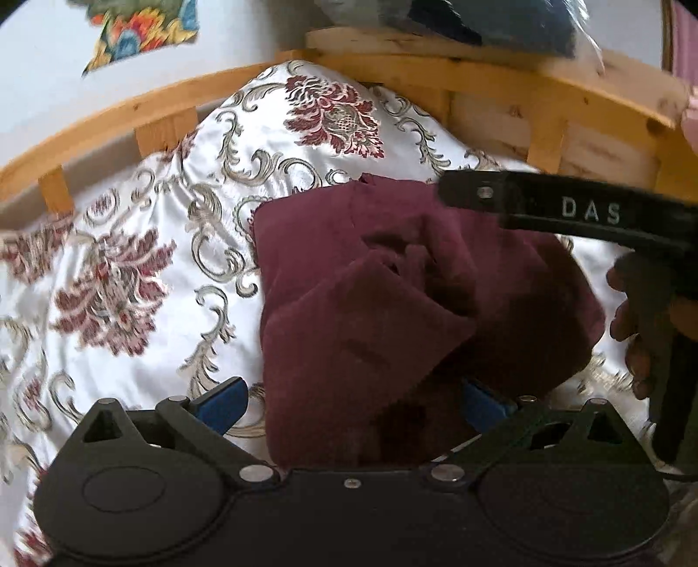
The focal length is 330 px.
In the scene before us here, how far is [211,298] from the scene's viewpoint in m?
0.307

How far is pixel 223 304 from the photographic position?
0.990 ft

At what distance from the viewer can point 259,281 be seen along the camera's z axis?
12.27 inches

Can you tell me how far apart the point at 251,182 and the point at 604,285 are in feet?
1.344

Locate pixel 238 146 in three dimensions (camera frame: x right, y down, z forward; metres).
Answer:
(-0.160, -0.216, 0.403)

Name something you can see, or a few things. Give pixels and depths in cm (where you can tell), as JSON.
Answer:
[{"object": "dark maroon garment", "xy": [391, 297]}, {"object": "wooden bed rail", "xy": [391, 74], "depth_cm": 45.3}]

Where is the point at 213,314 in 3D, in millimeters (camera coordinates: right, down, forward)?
(-134, 13, 294)

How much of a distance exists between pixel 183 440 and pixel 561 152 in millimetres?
497

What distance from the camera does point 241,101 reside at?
43.3 centimetres

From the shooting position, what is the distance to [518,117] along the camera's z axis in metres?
0.380

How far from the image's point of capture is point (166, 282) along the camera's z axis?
30.3 centimetres

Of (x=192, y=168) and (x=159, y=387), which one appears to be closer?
(x=159, y=387)

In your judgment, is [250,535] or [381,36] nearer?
[250,535]

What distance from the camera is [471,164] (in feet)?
1.250

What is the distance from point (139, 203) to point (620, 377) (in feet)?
1.953

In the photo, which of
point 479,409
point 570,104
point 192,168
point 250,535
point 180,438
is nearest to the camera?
point 250,535

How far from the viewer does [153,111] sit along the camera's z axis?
40.8 cm

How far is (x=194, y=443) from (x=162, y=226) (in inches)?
13.40
